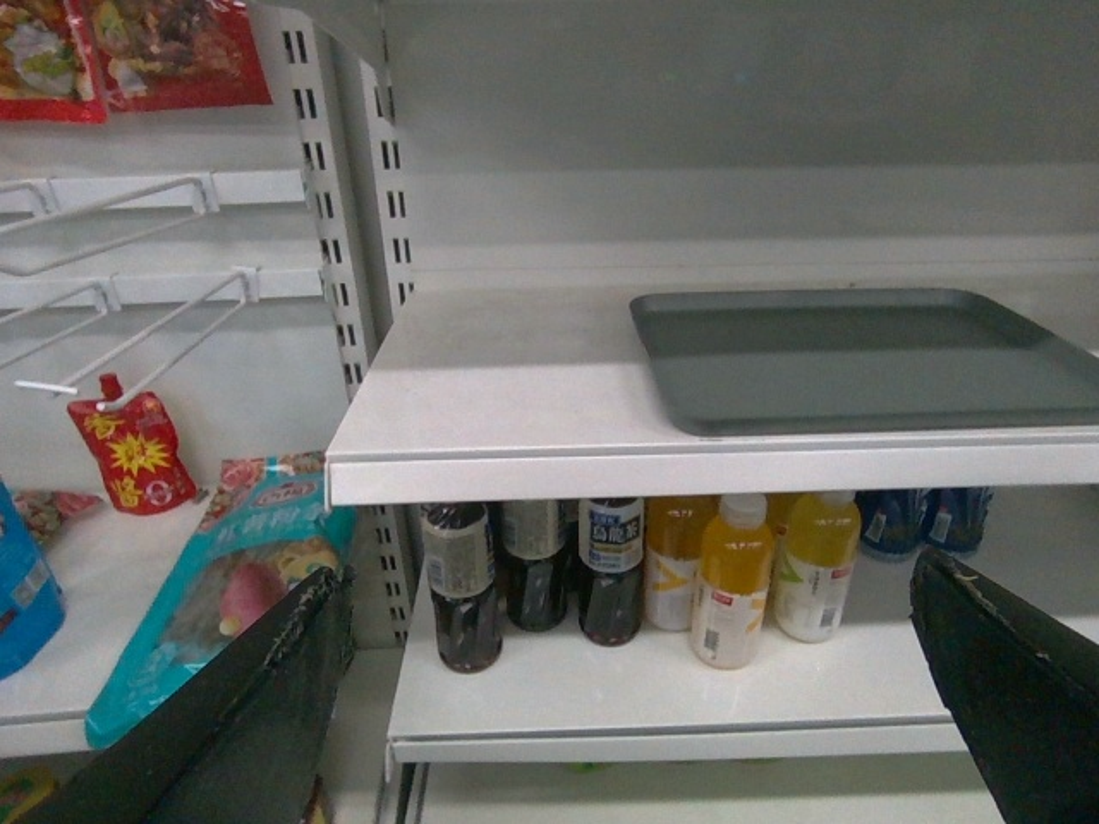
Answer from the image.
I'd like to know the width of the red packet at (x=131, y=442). That'd be about 9.1 centimeters.
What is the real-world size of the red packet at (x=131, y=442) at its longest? It measures roughly 13.1 centimeters.
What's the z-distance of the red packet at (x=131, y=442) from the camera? 78.0 centimeters, roughly.
